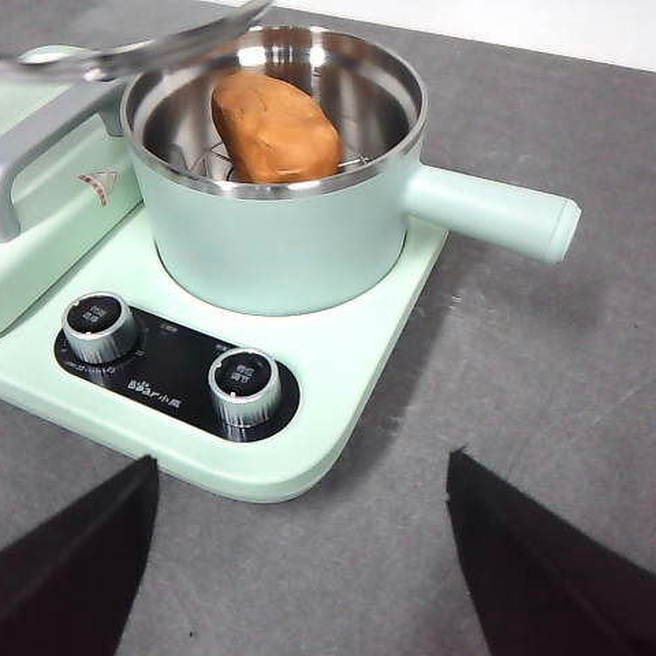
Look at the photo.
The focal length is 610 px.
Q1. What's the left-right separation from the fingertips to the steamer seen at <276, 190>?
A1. 1 centimeter to the left

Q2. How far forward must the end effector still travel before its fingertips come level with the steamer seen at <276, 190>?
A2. ~17 centimeters

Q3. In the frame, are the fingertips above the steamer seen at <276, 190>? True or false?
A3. false

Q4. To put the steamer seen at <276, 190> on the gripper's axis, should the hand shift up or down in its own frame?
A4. up

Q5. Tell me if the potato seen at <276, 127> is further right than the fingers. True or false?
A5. false

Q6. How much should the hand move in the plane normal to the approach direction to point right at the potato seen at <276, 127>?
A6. left: 1 centimeter / up: 5 centimeters

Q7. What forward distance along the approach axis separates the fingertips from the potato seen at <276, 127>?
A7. ~22 centimeters

